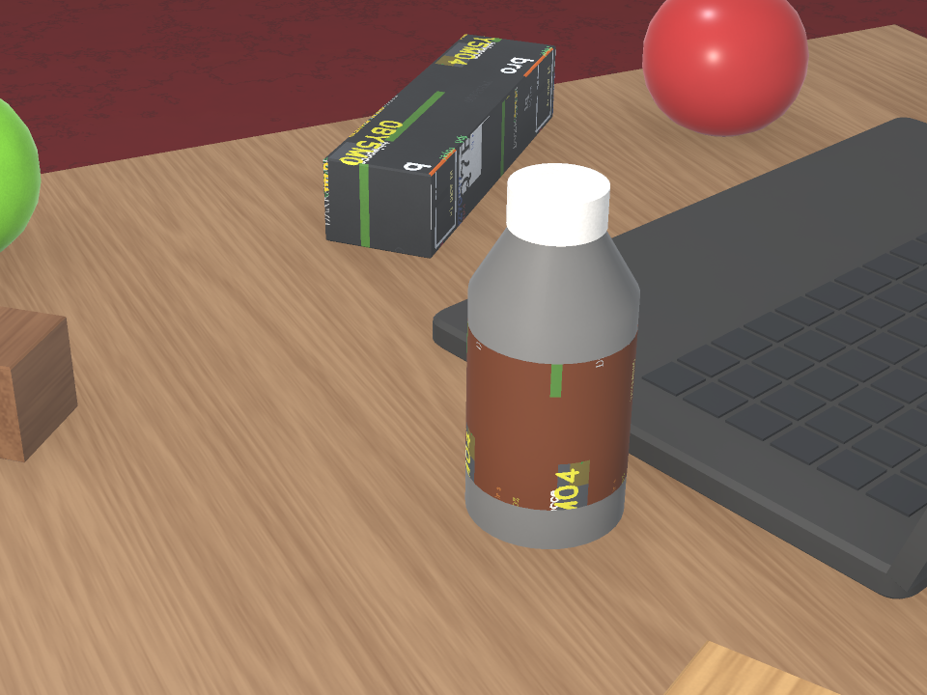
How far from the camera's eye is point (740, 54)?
738mm

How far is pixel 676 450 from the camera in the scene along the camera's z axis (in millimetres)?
521

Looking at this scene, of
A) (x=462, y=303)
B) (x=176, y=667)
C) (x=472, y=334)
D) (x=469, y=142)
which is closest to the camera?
(x=176, y=667)

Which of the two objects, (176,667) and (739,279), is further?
(739,279)

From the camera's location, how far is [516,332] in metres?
0.46

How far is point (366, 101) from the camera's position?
3.14 metres

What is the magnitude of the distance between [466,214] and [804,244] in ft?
0.49

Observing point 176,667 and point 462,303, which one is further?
point 462,303

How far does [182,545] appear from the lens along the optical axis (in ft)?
1.61

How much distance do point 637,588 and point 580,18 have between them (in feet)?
10.63

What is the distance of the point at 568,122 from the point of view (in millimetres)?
802

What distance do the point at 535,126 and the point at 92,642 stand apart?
0.41 metres

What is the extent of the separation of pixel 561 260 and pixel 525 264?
11 millimetres

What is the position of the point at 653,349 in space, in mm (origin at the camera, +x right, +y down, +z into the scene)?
(70, 1, 577)

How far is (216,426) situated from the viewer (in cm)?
55.2

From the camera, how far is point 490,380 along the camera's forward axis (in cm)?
47.1

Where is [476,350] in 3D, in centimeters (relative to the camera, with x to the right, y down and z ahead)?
(0.4, 0.1, 47.3)
